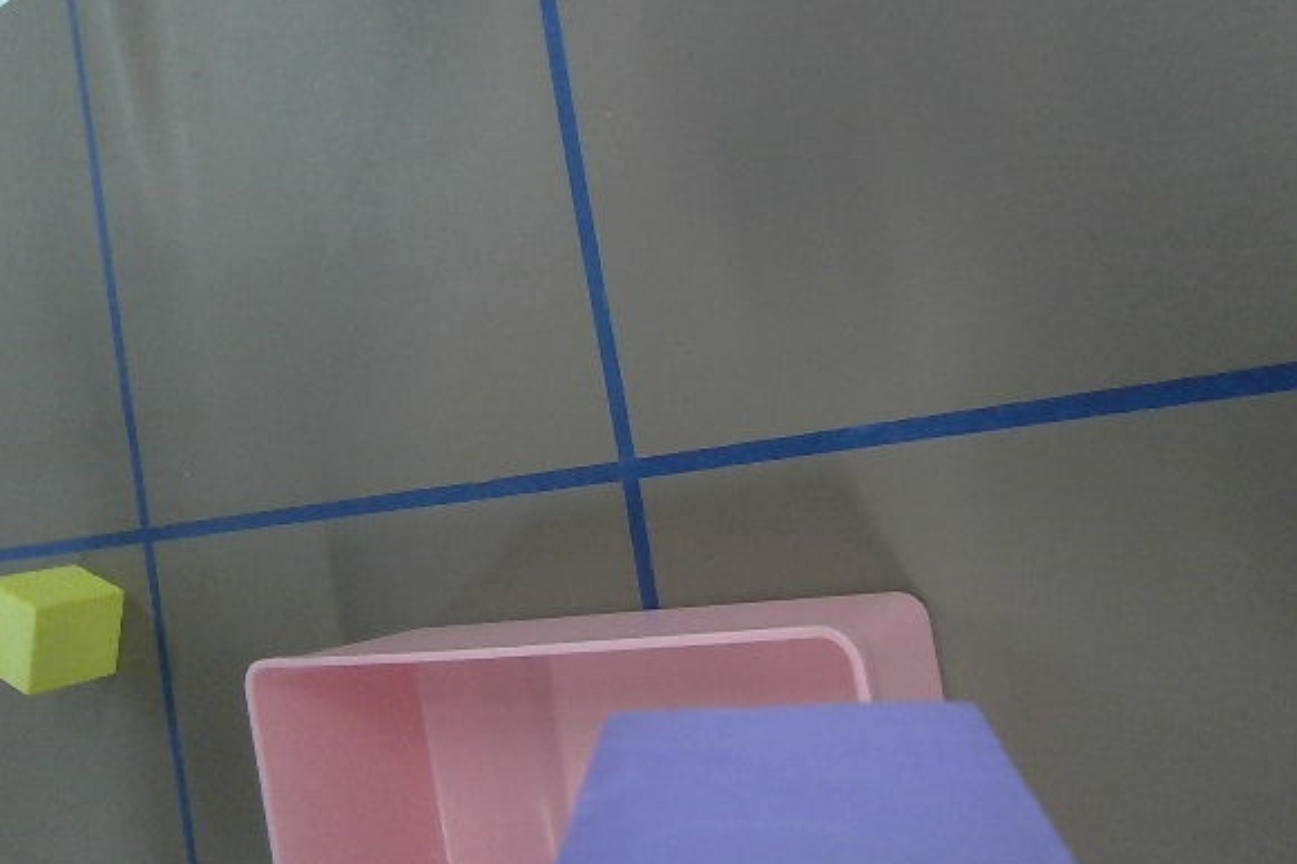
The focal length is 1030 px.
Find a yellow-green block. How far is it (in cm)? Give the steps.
Position in the image: (61, 615)
Edge pixels: (62, 568), (62, 686)
Size in pixels = 686 - 568 = 118 px
True size: about 8.2 cm
Distance from the camera = focal length * true size / size in pixels = 1030 * 8.2 / 118 = 71.6 cm
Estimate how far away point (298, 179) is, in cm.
61.5
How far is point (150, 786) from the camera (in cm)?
72.4
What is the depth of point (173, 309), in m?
0.681
